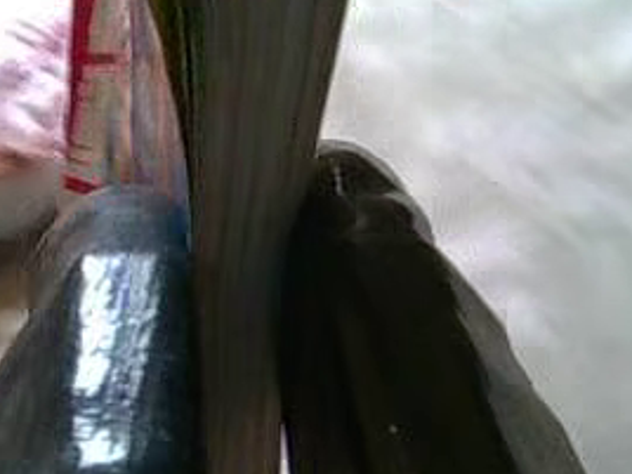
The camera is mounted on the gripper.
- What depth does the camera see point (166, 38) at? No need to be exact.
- 7 centimeters
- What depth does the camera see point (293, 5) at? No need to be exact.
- 7 centimeters
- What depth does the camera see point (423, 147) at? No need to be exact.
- 39 centimeters
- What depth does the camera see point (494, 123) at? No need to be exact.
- 39 centimeters
